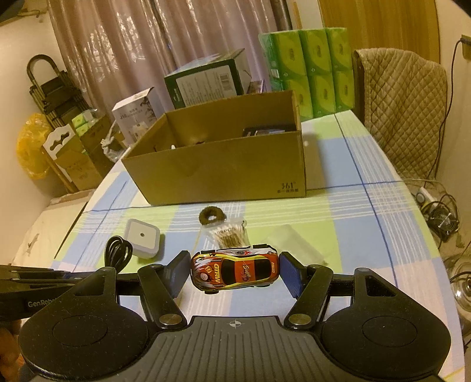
In physical terms, which is narrower: the red toy car or the cardboard box near 231,166?
the red toy car
To get the cardboard box near 231,166 onto the red toy car, is the required image direction down or up?
down
Does the red toy car lie closer to the camera than the cardboard box near 231,166, or farther from it?
closer
